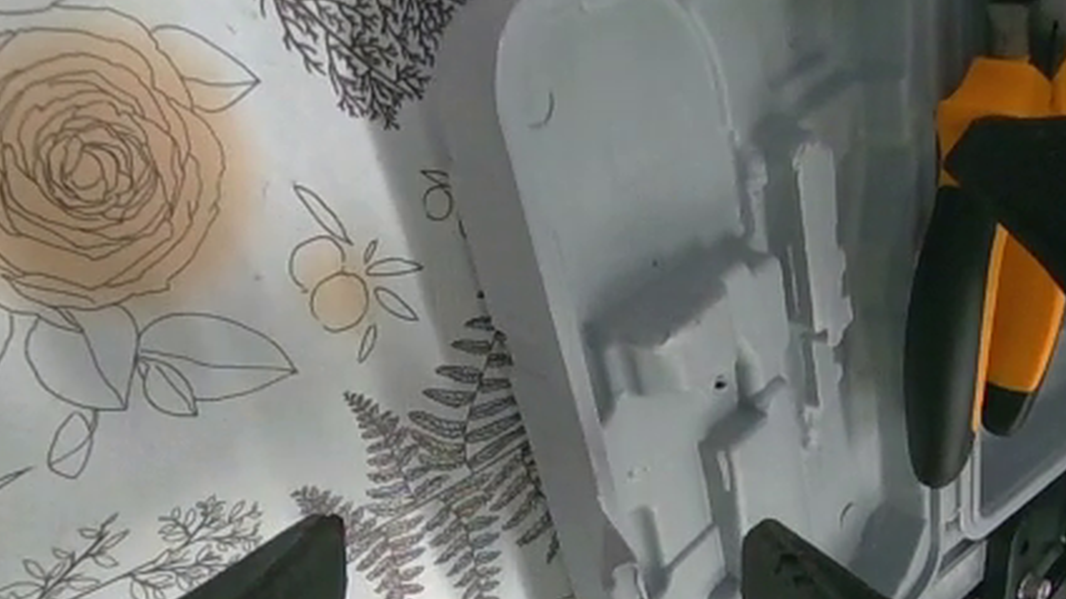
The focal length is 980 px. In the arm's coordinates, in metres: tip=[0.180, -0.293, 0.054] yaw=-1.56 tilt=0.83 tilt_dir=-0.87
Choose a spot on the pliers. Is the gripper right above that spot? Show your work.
Pliers: pixel (984, 307)
Spot straight below the gripper: (392, 448)
Offset right in the picture ≈ 0.140 m
Offset up in the picture ≈ 0.010 m
Picture right, in the arm's axes = (cos(yaw), sin(yaw)) = (cos(-1.56), sin(-1.56)) = (0.011, -1.000)
Picture up, in the arm's axes = (-sin(yaw), cos(yaw)) = (1.000, 0.011)
Move = offset right × picture right + offset up × picture up = 0.140 × (0.011, -1.000) + 0.010 × (1.000, 0.011) = (0.012, -0.140) m
New position = tip + move = (0.180, -0.293) + (0.012, -0.140) = (0.192, -0.433) m
Length of the move = √(0.012² + (-0.140)²) = 0.141 m
Lined up (within 0.02 m)? 0.141 ≥ 0.02, so no
